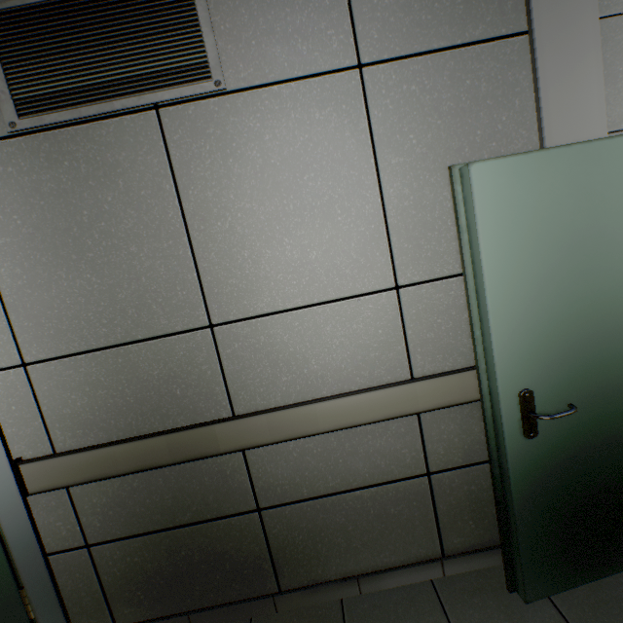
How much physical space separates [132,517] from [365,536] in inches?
48.4

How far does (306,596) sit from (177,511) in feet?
2.75

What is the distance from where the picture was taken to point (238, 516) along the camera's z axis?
1.64m

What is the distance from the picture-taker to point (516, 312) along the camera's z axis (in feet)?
4.29

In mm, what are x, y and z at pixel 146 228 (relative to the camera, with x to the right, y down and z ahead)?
(-763, -385, 1440)

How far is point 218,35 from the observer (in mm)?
1350

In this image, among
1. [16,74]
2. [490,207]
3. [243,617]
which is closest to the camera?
[490,207]

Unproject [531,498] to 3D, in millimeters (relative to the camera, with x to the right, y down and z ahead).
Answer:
(1003, 852, 1417)

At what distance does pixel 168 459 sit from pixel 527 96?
2405 mm

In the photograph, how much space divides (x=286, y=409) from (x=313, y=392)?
0.52ft

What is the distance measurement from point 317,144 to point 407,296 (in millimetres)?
822

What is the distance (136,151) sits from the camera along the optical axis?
1.40 meters

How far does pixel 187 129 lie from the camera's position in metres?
1.39

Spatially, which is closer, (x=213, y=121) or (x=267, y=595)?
(x=213, y=121)

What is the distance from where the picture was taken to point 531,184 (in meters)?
1.25

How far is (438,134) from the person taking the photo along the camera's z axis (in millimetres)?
1432

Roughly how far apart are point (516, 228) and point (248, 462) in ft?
5.39

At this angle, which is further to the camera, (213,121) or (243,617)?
(243,617)

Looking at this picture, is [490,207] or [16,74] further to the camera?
[16,74]

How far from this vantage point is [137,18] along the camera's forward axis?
132 centimetres

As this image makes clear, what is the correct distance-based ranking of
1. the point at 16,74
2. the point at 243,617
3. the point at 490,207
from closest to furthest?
1. the point at 490,207
2. the point at 16,74
3. the point at 243,617

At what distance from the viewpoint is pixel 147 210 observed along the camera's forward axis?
56.3 inches

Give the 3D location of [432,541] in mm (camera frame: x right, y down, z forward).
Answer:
(660, 1254, 1696)
